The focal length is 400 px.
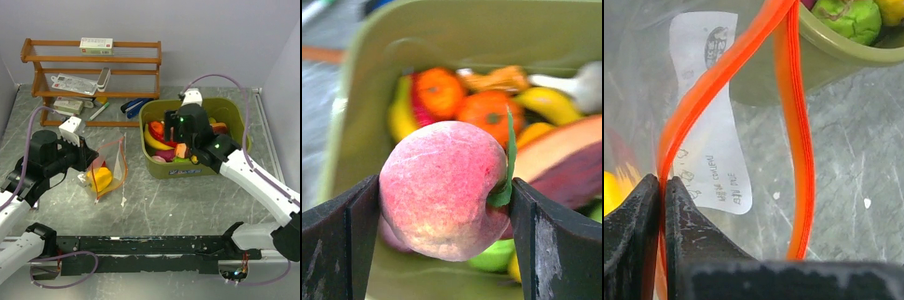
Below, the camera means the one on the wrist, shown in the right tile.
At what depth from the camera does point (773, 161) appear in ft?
1.36

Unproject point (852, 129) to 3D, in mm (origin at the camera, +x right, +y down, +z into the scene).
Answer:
(105, -23, 469)

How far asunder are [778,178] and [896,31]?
178 mm

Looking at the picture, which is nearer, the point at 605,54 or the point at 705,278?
the point at 705,278

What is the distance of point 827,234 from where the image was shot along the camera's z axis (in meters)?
0.42

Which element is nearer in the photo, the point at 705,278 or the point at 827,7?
the point at 705,278

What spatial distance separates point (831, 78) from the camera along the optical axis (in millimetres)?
322

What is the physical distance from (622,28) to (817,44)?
0.20m

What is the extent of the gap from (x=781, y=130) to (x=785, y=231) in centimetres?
10.1

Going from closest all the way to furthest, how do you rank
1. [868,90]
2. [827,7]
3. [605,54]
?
[605,54]
[827,7]
[868,90]

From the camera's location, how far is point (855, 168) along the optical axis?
45.8 centimetres

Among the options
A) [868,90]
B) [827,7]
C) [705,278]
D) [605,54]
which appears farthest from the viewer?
[868,90]

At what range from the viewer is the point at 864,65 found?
278 mm

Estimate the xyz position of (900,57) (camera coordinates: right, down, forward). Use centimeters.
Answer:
(9.3, -6.0, 27.8)

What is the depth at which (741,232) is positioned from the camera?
1.256ft

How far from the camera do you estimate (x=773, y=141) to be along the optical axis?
1.380 feet

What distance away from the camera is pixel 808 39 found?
0.863 ft

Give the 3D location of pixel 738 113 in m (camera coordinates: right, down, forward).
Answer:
(-0.017, -0.037, 0.408)

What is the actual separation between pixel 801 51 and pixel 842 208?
0.21 metres

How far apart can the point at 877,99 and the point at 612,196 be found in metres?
0.34

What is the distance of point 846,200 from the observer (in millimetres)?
443

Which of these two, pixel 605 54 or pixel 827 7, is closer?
pixel 605 54
